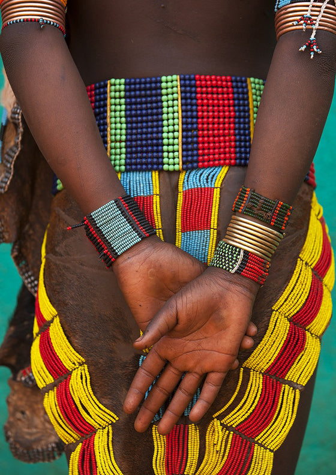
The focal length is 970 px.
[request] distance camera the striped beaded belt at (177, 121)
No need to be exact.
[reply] 40 in
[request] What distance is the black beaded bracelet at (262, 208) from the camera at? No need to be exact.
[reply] 38 in
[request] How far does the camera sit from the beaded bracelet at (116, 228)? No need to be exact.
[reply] 38 in
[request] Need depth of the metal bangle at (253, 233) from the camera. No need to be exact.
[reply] 37 in
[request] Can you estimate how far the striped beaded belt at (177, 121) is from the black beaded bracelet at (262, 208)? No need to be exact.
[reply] 6 in
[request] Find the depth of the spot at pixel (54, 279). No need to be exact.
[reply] 42 in
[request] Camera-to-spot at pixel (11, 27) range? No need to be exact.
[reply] 39 in
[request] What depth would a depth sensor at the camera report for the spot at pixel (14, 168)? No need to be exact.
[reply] 47 in
